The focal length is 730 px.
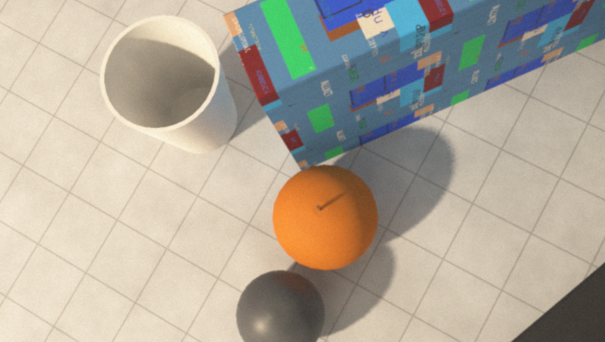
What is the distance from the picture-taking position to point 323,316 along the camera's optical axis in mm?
535

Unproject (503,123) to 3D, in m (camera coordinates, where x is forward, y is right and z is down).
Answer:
(0.587, 0.163, -0.038)

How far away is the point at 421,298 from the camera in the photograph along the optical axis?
1.858 feet

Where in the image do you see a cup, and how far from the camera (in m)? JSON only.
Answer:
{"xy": [169, 84], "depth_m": 0.602}

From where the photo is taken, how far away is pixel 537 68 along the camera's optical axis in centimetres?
59.2

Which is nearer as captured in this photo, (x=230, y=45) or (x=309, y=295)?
(x=309, y=295)

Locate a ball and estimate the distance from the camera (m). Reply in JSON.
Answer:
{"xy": [280, 315], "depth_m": 0.512}

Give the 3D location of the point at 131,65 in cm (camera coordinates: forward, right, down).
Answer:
(54.7, -12.8, -7.9)

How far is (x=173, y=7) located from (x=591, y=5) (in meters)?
0.348

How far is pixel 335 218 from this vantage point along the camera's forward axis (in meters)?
0.516

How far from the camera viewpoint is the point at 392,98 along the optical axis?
0.514m

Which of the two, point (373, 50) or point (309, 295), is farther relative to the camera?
point (309, 295)

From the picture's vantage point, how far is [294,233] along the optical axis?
52.2 centimetres

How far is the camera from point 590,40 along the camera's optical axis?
57.7 cm

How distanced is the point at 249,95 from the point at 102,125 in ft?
0.429

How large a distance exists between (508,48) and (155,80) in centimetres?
27.2

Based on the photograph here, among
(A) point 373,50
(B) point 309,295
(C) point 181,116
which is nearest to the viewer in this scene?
(A) point 373,50

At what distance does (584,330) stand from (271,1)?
333mm

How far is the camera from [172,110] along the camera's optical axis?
623mm
